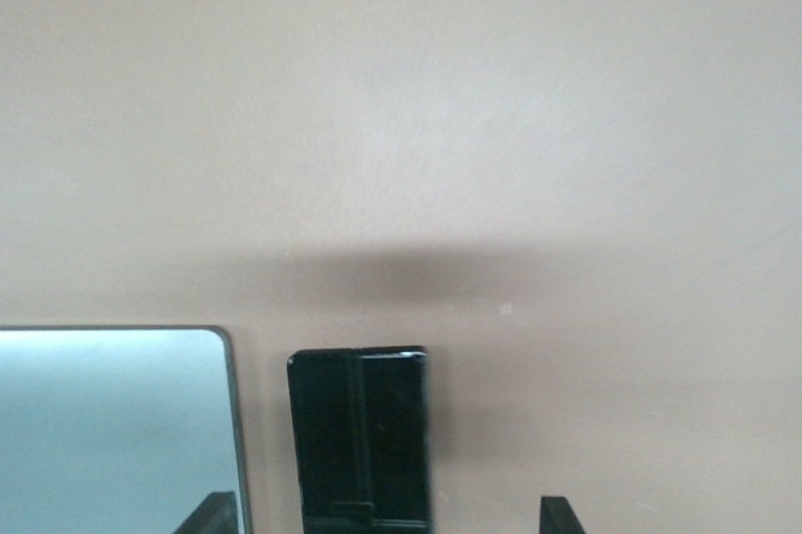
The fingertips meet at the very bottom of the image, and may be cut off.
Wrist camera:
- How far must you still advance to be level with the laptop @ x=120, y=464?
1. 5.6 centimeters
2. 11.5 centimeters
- 2.
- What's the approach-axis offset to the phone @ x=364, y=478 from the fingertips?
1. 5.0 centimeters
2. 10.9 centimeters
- 2.
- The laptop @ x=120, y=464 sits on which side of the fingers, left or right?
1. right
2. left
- 2.
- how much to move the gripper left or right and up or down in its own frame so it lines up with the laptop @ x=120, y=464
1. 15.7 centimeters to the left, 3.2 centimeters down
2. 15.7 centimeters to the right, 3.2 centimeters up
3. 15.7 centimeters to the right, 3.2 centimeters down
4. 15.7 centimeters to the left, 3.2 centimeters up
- 1.
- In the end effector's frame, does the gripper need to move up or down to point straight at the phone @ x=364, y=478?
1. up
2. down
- 2.
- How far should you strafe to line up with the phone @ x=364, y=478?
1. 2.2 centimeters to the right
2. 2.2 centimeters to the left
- 2.
